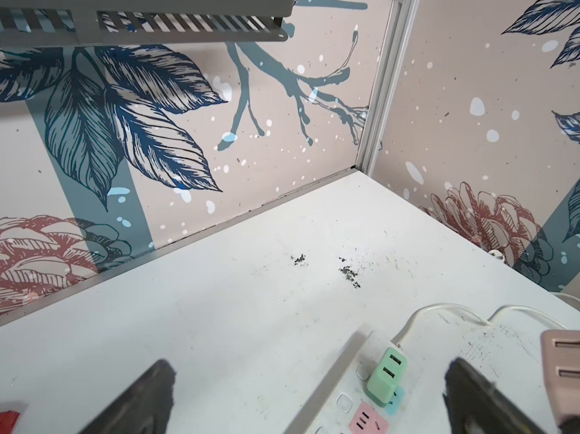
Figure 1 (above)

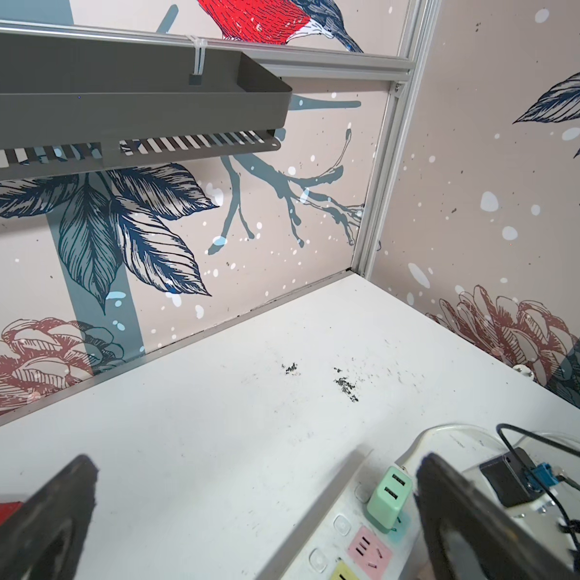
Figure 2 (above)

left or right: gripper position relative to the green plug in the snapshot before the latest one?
Left
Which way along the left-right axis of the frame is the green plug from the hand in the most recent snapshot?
Right
